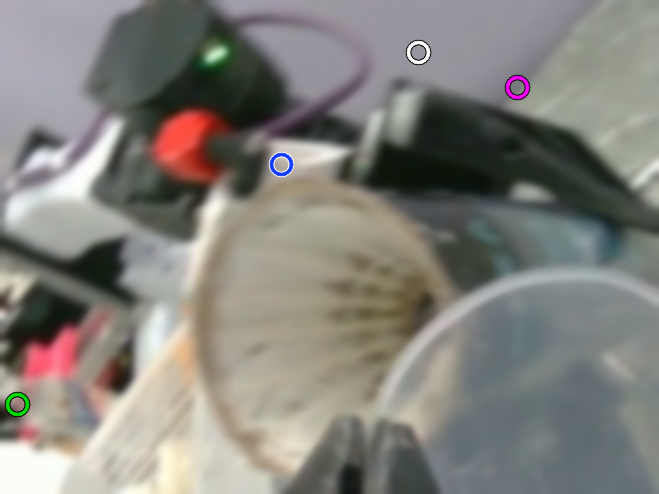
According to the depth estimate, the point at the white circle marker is 0.81 m from the camera.
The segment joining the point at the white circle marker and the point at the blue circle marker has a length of 0.54 m.
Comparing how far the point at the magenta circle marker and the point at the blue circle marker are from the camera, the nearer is the point at the blue circle marker.
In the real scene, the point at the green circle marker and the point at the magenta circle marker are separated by 0.74 m, point to point.
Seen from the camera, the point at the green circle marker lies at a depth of 1.17 m.
